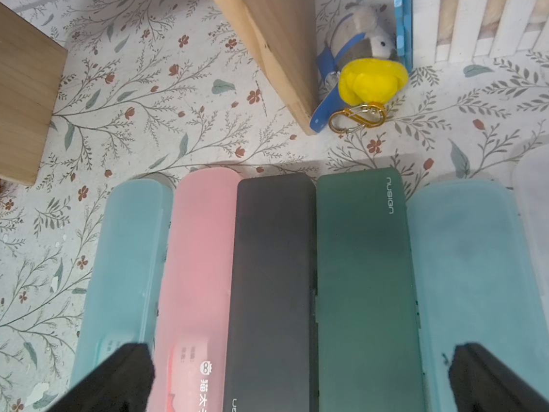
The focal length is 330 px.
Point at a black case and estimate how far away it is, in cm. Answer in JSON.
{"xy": [271, 379], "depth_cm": 23.7}
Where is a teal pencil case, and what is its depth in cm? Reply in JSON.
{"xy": [119, 318], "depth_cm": 30.7}
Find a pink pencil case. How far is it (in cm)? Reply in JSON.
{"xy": [190, 344], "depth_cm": 27.6}
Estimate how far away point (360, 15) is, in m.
0.265
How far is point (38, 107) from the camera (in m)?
0.440
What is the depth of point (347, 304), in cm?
24.1
